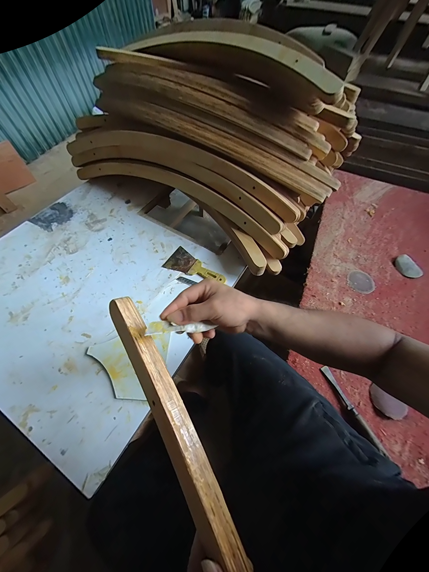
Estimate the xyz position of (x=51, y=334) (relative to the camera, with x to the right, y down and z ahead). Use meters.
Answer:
(-0.431, 0.127, 0.556)

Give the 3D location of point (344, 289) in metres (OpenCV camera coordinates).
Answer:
(0.458, 0.012, 0.742)

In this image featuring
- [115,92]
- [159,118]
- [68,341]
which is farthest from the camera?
[115,92]

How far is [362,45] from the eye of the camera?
1537 millimetres

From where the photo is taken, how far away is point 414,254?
846mm

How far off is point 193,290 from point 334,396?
21.11 inches

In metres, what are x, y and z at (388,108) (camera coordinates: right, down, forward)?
(1.176, -1.197, 1.415)

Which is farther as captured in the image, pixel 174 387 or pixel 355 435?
pixel 355 435

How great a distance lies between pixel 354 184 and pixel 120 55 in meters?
1.138

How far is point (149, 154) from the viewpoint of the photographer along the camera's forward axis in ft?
2.240

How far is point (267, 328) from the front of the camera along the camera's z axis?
1.016 ft

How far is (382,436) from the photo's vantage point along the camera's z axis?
1.760 ft

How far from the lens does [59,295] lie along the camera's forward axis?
61.2cm

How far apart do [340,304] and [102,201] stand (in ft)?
3.120

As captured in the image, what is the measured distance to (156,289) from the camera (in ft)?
2.062

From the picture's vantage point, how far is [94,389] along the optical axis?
49.2 centimetres

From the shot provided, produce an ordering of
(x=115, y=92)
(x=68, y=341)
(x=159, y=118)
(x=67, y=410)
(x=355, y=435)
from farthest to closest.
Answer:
(x=115, y=92), (x=159, y=118), (x=68, y=341), (x=67, y=410), (x=355, y=435)

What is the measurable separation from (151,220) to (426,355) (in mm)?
786

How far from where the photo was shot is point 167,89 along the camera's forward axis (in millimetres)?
609

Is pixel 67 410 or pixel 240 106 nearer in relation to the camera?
pixel 67 410

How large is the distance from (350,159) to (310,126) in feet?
4.308

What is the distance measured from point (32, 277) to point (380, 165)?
7.345ft

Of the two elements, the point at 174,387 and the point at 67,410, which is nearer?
the point at 174,387
